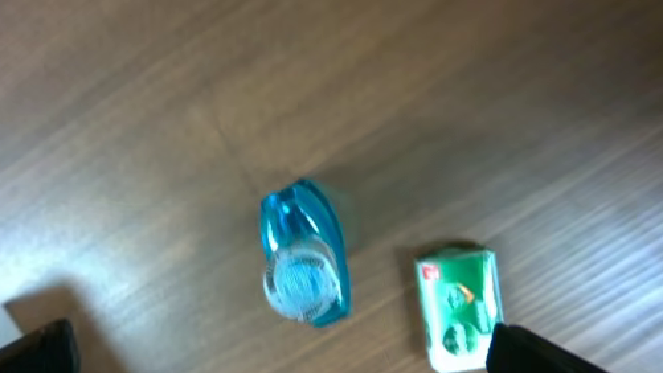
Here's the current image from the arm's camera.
camera to the spot at (x=446, y=12) distance pls
Answer:
35.1 cm
I'd like the distance from the camera to the spot at (x=559, y=78).
Answer:
35.4 cm
Could you estimate how far the spot at (x=608, y=52) is from the camera?
Answer:
35.3 cm
Check whether the distance from the camera to the spot at (x=252, y=299) exceeds 20 cm.
Answer:
Yep
How far is it from the spot at (x=559, y=78) over to the spot at (x=446, y=12)?
Answer:
10.3 cm
What's the z-distance of the spot at (x=39, y=1) from the camera?
Answer:
34.5 cm
Quick one: depth of the spot at (x=289, y=123)?
Answer:
35.3 cm
What's the length of the vector from the spot at (x=289, y=123) to the spot at (x=39, y=1)?
Answer:
24.2 cm
